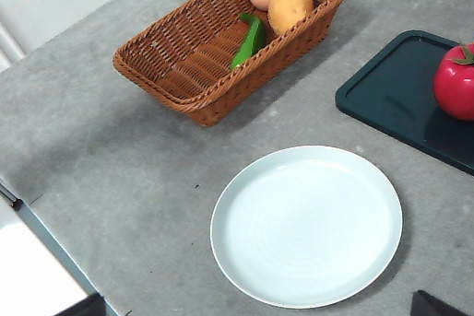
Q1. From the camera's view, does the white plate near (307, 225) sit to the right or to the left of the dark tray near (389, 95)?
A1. left

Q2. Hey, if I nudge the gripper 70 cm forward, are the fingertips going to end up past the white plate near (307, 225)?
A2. yes

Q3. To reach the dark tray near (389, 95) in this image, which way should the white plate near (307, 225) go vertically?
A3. up

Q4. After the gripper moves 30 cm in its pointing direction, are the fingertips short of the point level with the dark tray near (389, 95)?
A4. yes

